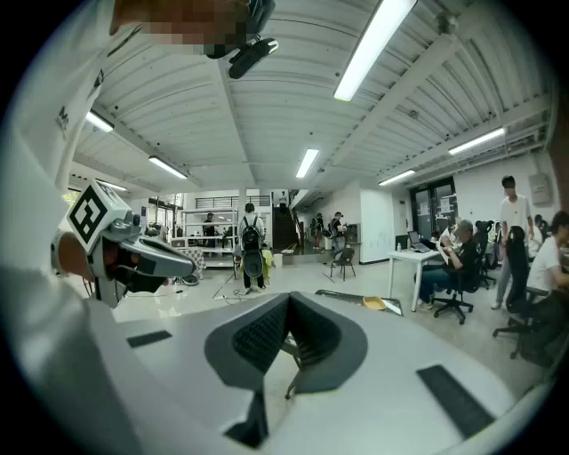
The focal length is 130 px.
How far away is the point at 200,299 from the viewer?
191.4 centimetres

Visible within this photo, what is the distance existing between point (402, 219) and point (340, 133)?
12.863ft

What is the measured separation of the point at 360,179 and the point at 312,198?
2120mm

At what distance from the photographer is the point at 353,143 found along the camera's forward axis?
212.7 centimetres

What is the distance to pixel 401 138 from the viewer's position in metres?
1.92

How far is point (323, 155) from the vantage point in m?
2.91

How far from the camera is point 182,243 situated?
8.936ft

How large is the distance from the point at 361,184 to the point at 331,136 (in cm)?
228.4

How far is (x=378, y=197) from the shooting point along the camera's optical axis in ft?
12.86

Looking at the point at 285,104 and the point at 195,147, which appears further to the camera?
the point at 195,147

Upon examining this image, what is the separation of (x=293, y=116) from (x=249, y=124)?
748 mm

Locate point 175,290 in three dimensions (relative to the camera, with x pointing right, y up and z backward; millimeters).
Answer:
(-2292, -1329, -2096)

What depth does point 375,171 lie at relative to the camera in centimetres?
360.0

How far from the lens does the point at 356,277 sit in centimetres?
282.9

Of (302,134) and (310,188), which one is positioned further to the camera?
(310,188)

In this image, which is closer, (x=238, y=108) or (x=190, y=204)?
(x=238, y=108)

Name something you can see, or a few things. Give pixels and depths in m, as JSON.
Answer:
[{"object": "backpack", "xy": [253, 245], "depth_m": 2.348}]

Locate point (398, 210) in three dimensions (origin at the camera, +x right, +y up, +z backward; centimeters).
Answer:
(392.9, 52.6, -398.0)
